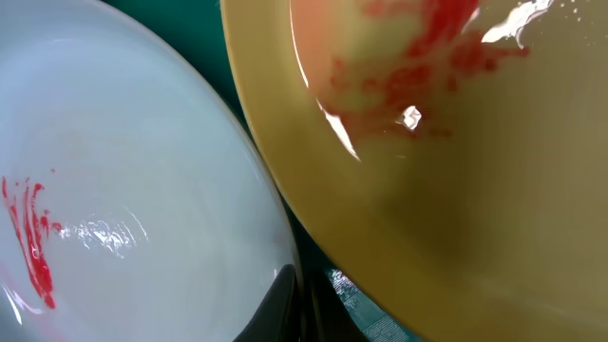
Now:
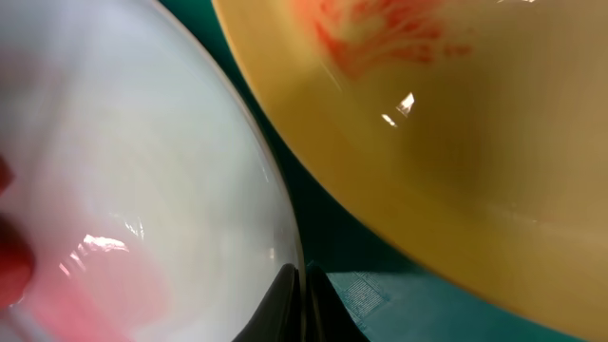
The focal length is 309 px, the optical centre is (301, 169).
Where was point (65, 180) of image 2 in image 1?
[90, 211]
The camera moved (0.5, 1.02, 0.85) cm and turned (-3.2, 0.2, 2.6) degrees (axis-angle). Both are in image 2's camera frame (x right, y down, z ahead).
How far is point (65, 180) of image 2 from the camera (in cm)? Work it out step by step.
Match in image 1: (90, 211)
Lens distortion: small
With the camera's turn undone = (90, 211) rotated by (3.2, -0.2, -2.6) degrees = (92, 203)
Disparity in x = 92 − 65 = 27 px
Pixels from centre = 92 − 301 = -209 px
Depth = (focal length × move right − pixels from centre × move ahead) / disparity = (309 × 0.5 − (-209) × 0.85) / 27 = (154.5 − (-177.65)) / 27 = 332.15 / 27 = 12.3 cm
